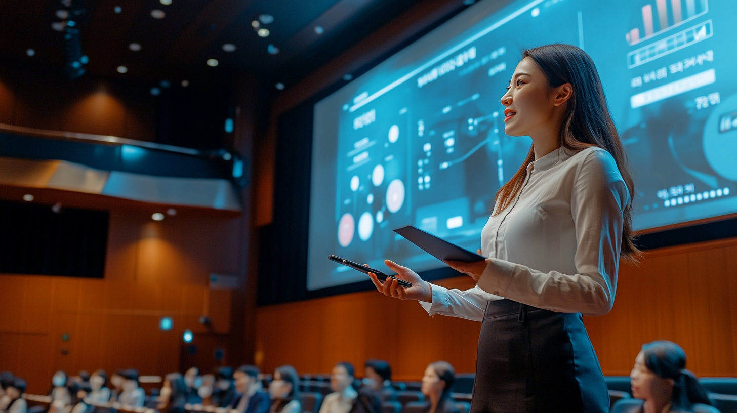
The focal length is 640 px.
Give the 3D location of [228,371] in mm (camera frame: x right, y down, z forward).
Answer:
(-1606, 1891, 7387)

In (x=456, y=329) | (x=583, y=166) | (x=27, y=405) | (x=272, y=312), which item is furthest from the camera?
(x=272, y=312)

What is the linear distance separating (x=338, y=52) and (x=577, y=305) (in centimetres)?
886

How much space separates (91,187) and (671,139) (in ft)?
25.5

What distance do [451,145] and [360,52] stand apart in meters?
3.03

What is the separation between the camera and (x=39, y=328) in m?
9.84

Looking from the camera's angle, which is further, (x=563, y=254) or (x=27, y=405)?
(x=27, y=405)

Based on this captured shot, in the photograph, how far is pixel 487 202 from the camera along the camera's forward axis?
586cm

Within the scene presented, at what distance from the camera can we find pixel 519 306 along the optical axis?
3.84 ft

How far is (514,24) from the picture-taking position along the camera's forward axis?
592 cm

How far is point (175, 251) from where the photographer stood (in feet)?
35.1

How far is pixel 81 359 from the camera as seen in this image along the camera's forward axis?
9.89 metres

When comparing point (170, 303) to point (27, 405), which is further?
point (170, 303)

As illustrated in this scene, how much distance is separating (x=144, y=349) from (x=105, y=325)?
0.71 m

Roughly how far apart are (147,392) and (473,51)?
710cm

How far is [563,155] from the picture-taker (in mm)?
1281

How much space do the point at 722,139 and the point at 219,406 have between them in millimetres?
5324

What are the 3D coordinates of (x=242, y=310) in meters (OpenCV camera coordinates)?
(-2.02, 1.65, 10.27)

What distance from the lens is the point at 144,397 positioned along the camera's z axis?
726 centimetres

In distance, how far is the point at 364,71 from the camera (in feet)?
28.1

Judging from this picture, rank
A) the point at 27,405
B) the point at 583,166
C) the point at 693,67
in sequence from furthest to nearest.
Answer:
the point at 27,405
the point at 693,67
the point at 583,166

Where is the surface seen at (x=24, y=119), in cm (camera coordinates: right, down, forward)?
(-584, -148, 1091)

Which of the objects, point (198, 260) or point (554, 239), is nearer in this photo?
point (554, 239)
